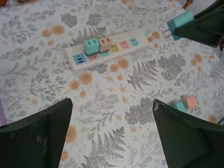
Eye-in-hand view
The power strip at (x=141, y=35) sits 0.439 metres from the gripper's fingertips.
